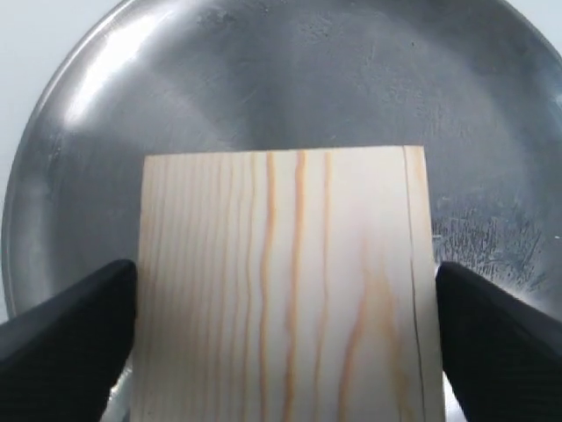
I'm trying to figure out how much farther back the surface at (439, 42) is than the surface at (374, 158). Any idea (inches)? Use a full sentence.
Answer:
The additional distance from the camera to the surface at (439, 42), beyond the surface at (374, 158), is 3.8in.
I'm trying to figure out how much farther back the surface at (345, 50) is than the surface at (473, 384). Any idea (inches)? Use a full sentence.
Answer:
The additional distance from the camera to the surface at (345, 50), beyond the surface at (473, 384), is 4.8in.
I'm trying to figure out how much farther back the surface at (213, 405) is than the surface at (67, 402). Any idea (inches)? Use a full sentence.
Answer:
The additional distance from the camera to the surface at (213, 405), beyond the surface at (67, 402), is 1.0in.
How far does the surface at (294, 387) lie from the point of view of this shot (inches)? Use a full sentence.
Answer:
From the viewpoint of this photo, the surface at (294, 387) is 3.7in away.
